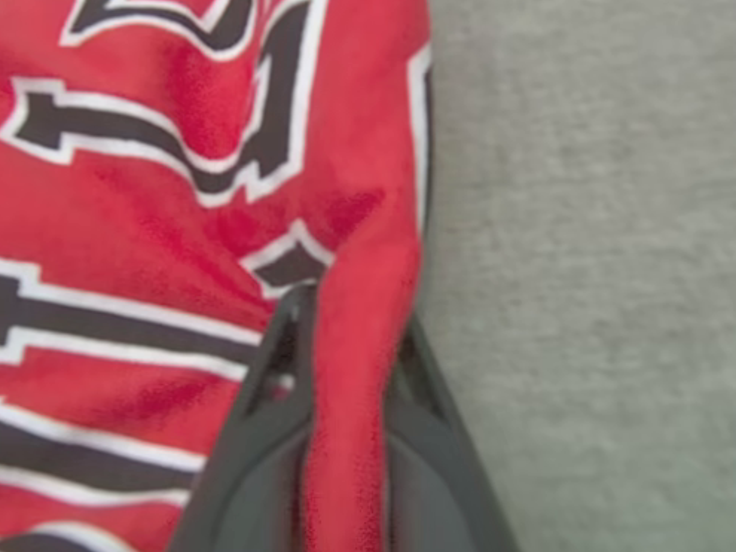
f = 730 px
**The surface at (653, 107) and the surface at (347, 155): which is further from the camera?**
surface at (653, 107)

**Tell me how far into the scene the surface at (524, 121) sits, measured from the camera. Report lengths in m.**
0.116

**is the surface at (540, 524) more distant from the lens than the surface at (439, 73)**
no

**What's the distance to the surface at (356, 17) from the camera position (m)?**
0.094

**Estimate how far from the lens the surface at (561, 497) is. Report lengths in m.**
0.088

